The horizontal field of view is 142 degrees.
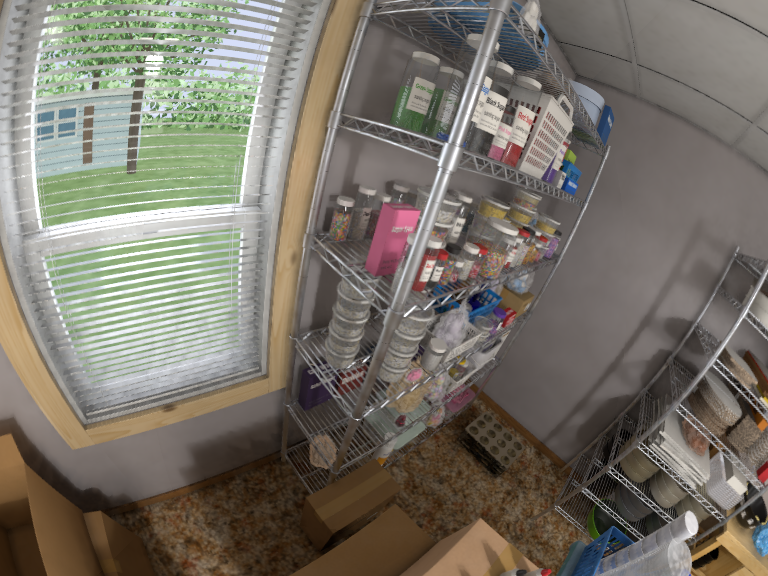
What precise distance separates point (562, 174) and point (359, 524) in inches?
63.95

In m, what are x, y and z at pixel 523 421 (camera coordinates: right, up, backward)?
(1.032, -0.988, -1.986)

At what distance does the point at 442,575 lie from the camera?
40.1cm

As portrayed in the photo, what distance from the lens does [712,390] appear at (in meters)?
0.708

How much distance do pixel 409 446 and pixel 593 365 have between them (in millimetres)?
1255

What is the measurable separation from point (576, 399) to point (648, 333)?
25.60 inches

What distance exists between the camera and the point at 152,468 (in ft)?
2.810

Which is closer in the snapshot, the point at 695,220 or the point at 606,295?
the point at 695,220

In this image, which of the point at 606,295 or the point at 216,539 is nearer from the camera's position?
the point at 216,539

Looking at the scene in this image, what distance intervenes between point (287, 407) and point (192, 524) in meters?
0.826

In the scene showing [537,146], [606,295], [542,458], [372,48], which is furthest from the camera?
[542,458]

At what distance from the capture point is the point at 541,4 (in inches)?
29.18

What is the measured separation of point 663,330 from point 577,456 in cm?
104.2

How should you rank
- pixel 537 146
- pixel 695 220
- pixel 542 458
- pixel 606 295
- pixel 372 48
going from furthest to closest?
pixel 542 458, pixel 606 295, pixel 695 220, pixel 537 146, pixel 372 48

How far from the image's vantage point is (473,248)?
75.5 cm

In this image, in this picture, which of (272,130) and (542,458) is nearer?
(272,130)

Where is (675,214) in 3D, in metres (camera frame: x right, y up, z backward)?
(1.546, 0.390, -1.091)

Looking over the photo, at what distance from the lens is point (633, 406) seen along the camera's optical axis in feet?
4.508

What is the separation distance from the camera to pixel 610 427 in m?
1.461

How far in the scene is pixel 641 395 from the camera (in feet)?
4.285

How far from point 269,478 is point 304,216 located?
1.349 metres

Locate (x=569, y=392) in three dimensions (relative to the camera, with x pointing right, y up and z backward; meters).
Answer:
(1.221, -0.688, -1.707)

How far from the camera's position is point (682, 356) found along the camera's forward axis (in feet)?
3.723
